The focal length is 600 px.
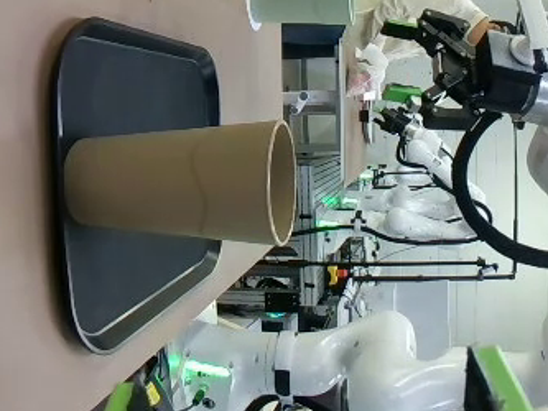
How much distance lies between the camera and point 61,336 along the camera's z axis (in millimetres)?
424

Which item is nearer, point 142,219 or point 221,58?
point 142,219

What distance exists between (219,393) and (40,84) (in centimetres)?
69.7

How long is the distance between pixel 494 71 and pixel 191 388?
0.687m

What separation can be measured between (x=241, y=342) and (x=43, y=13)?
69.2 centimetres

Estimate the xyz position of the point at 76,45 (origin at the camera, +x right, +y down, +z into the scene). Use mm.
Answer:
(-148, -116, 417)

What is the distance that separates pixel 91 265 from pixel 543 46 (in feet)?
1.571

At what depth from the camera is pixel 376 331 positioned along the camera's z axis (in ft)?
3.107

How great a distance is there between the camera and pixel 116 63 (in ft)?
1.594

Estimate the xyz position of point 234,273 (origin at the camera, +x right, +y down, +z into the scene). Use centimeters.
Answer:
(-5.7, 9.9, 85.9)

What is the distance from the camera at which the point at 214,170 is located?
1.228ft

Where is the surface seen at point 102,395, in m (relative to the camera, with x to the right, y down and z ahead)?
(-0.146, 0.163, 0.480)

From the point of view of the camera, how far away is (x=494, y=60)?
566 millimetres

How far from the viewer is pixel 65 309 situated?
42.7 centimetres

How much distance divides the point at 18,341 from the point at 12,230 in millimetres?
74

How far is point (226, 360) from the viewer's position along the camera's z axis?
950 millimetres

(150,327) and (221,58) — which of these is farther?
(221,58)

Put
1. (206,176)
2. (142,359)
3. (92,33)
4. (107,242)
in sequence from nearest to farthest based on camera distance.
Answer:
(206,176), (92,33), (107,242), (142,359)

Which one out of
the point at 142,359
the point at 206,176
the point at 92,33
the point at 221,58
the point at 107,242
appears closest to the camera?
the point at 206,176

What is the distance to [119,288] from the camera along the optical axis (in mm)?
509

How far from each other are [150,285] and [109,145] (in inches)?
8.09

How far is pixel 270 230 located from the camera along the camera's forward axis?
0.381 metres

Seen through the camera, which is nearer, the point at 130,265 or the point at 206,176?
the point at 206,176
